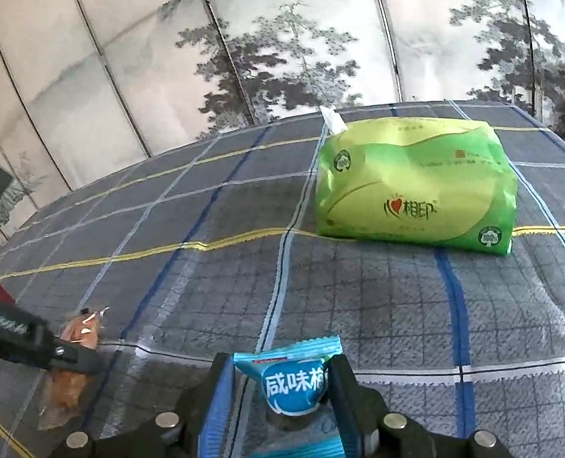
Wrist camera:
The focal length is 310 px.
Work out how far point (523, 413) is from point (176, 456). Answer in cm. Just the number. 13.8
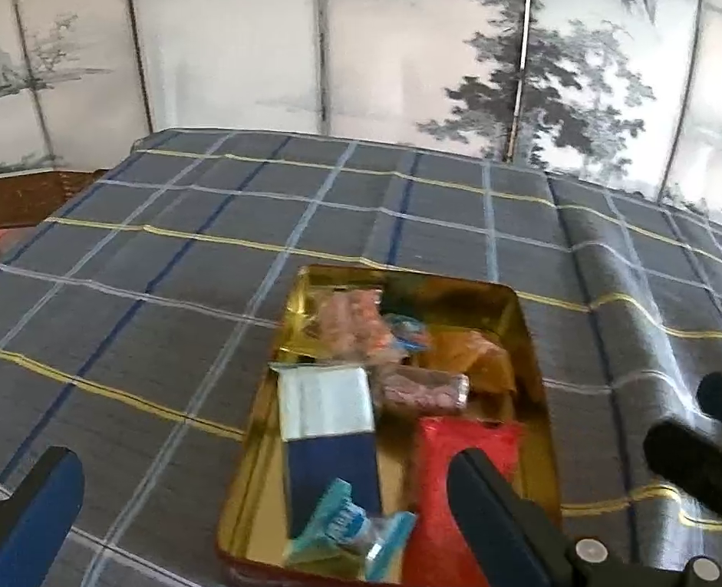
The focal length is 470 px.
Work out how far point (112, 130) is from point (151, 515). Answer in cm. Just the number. 135.8
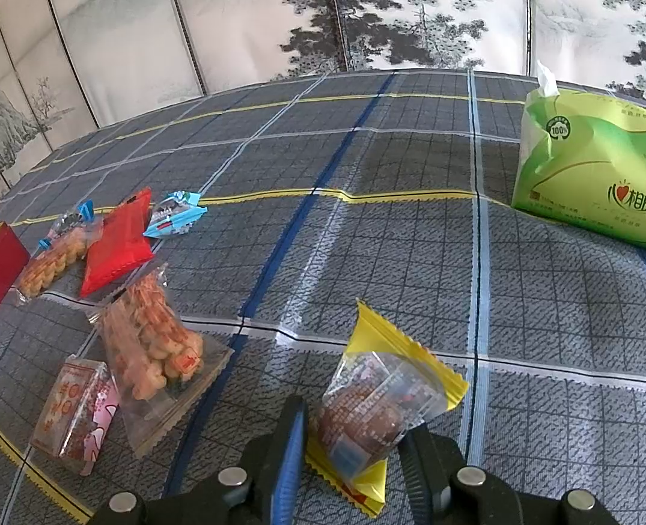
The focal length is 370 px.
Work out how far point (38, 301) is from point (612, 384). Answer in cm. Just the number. 36.8
